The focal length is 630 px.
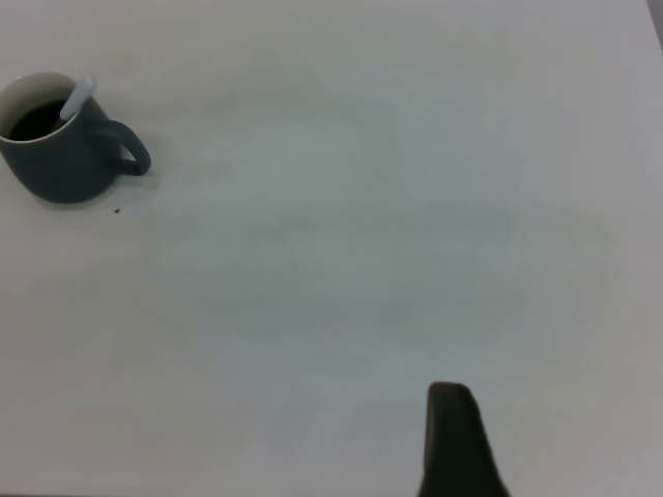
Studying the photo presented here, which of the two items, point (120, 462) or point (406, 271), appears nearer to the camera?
point (120, 462)

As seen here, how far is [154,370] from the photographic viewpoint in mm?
445

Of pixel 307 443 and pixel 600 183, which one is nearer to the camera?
pixel 307 443

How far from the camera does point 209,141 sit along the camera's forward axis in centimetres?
54.1

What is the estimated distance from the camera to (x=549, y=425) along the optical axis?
0.421 m

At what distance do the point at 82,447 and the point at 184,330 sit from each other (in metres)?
0.101

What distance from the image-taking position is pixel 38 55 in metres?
0.594

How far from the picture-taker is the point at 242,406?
431 mm

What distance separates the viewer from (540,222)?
0.495m

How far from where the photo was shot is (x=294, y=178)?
52.0 cm

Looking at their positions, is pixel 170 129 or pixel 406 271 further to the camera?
pixel 170 129

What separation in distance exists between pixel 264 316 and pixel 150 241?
0.113 metres

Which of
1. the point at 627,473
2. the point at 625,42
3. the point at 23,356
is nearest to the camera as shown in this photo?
the point at 627,473

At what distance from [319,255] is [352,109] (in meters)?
0.148

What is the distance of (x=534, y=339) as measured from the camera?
0.449 metres

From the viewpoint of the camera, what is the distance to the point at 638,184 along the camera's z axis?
0.509 m

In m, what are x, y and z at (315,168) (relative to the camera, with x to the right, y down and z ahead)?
(-0.009, -0.072, 0.525)

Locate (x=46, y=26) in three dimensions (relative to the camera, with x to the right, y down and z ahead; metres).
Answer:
(-0.269, -0.220, 0.613)

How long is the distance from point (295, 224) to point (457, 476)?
415 millimetres

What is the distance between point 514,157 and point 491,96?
6.8 cm

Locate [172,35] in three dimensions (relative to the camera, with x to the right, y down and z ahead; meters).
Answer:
(-0.145, -0.208, 0.603)

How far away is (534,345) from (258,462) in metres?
0.207

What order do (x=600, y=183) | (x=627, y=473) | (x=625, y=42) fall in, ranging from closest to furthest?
1. (x=627, y=473)
2. (x=600, y=183)
3. (x=625, y=42)
